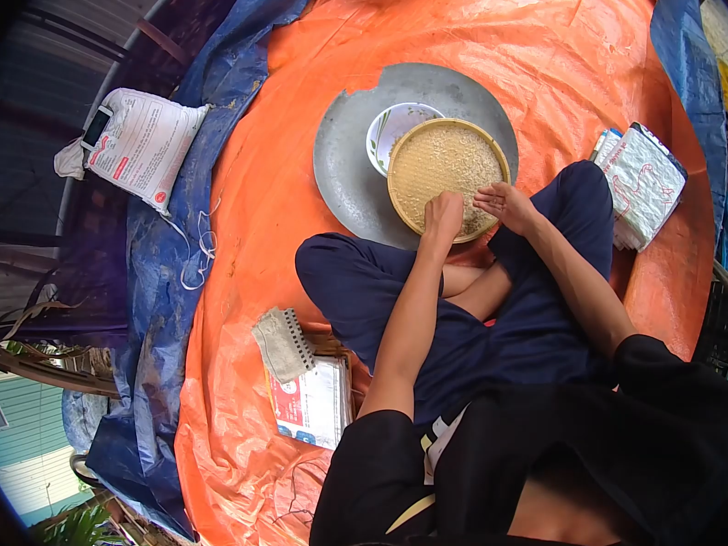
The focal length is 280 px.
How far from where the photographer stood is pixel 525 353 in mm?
358

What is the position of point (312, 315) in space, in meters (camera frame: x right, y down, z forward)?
(-0.132, 0.109, 0.713)

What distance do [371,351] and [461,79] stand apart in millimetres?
663

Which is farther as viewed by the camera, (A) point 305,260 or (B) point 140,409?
(B) point 140,409

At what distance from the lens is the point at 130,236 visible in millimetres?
791

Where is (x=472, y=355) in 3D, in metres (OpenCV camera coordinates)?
(0.169, 0.131, 0.408)

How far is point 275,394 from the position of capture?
686mm

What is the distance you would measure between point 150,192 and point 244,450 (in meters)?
0.98

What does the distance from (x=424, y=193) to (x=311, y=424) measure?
629 mm

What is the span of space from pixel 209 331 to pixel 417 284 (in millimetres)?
759

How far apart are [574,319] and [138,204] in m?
1.32

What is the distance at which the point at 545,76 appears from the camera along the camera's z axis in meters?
0.51

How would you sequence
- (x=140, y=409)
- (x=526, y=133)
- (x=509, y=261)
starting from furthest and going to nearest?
(x=140, y=409) → (x=526, y=133) → (x=509, y=261)

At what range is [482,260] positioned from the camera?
0.63m

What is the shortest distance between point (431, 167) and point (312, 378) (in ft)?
1.83

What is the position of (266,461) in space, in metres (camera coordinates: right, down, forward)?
(-0.345, 0.653, 0.778)

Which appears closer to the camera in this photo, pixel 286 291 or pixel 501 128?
pixel 501 128

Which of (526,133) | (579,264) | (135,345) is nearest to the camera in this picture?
(579,264)

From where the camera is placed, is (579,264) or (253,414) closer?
(579,264)

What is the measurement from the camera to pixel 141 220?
83.0 centimetres

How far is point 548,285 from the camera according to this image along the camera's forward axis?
41.4cm

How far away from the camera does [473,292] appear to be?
53.9 centimetres

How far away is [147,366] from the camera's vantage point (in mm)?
736
